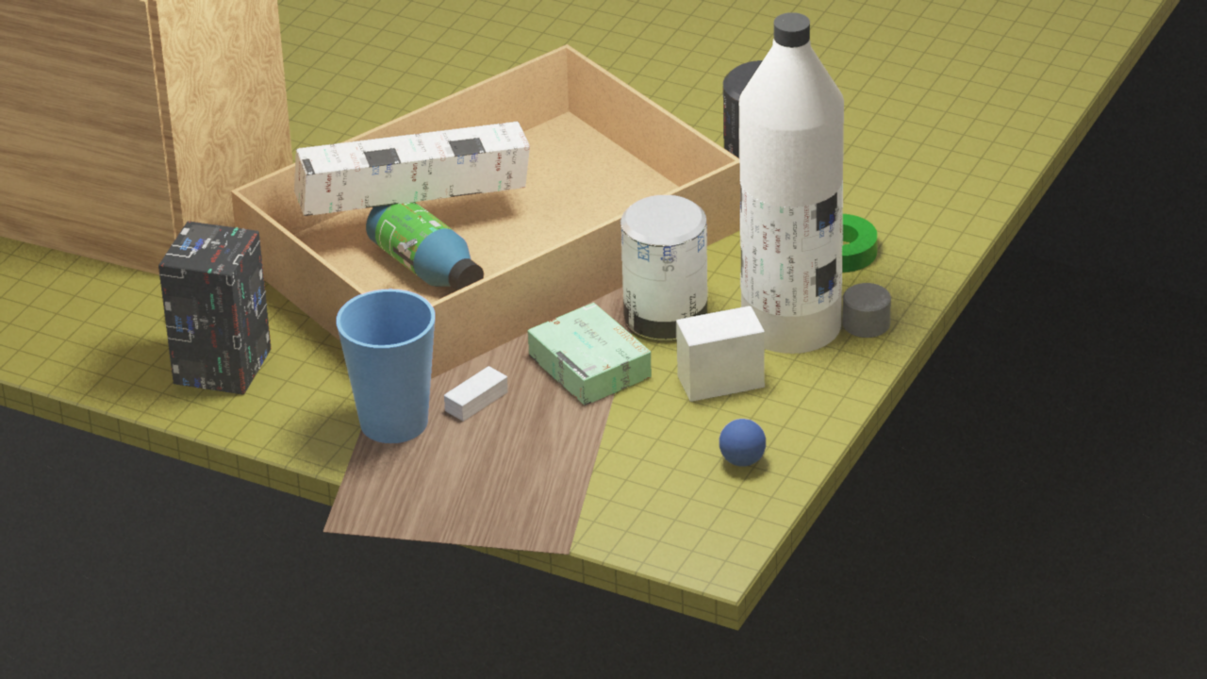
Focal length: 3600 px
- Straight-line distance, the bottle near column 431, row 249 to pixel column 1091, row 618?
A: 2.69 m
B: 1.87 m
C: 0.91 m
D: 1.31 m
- D
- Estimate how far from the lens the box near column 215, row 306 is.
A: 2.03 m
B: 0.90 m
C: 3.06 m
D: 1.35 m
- C
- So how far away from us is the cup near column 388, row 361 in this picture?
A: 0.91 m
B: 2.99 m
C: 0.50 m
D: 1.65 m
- B
